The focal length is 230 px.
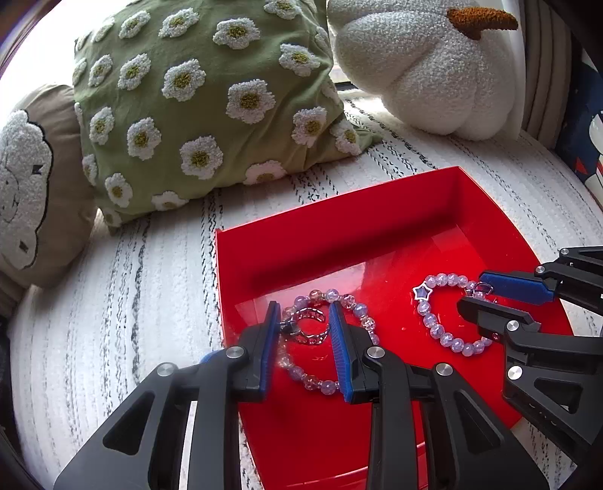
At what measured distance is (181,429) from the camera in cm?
5.2

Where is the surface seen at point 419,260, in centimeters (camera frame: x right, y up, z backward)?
(9.5, -0.8, -16.9)

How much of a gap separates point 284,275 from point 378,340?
8.5 cm

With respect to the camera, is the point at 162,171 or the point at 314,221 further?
the point at 162,171

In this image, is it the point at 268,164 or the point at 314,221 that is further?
the point at 268,164

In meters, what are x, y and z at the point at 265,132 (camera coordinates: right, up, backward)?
(-0.034, 0.115, -0.203)

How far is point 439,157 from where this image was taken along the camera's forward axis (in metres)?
0.245

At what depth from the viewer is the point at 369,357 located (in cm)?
7.5

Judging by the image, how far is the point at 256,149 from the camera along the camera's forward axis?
0.210m

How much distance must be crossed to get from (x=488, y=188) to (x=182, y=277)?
13.93 inches

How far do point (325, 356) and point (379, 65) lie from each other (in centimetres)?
32.4

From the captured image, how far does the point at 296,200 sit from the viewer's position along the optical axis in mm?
229

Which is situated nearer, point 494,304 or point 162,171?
point 494,304

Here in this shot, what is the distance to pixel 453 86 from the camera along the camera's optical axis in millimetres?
183

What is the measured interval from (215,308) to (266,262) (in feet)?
0.187

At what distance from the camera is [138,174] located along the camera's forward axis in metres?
0.198

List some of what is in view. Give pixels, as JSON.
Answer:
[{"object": "silver chain ring", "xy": [307, 327]}]

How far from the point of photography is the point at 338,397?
0.123 metres
